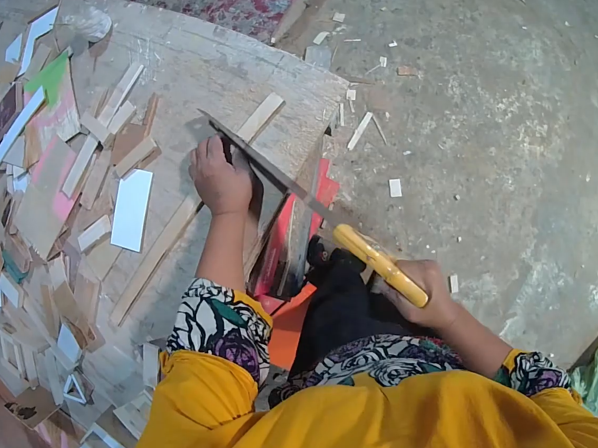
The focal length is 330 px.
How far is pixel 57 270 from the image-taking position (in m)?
0.521

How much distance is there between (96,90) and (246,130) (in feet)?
1.101

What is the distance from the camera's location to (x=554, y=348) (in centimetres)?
114.5

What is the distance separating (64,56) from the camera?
0.501 meters

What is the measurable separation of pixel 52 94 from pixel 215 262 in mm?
540

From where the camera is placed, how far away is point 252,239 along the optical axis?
1.594ft

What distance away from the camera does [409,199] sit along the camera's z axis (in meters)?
1.163

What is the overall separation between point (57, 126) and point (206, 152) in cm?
37.9

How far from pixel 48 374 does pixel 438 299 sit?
0.823m

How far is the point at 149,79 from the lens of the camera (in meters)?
0.491

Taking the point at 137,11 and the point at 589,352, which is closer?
the point at 137,11

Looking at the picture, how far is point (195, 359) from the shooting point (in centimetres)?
31.5

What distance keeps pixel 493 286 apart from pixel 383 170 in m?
0.671

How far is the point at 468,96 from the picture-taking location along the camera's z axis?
1074 millimetres

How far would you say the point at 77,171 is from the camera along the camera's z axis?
0.497 metres

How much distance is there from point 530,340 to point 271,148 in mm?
1435

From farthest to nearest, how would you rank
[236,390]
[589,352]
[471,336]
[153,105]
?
1. [589,352]
2. [153,105]
3. [471,336]
4. [236,390]

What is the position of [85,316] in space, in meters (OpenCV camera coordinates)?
(-0.413, 0.173, 0.509)

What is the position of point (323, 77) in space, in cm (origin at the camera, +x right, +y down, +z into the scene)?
(3.8, -22.7, 46.4)

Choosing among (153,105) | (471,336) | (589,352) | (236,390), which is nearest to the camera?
(236,390)

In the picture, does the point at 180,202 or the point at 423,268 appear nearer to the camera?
the point at 423,268

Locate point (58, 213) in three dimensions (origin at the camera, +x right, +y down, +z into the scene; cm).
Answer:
(-46.8, -2.7, 50.6)

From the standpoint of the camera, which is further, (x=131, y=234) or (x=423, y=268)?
(x=131, y=234)
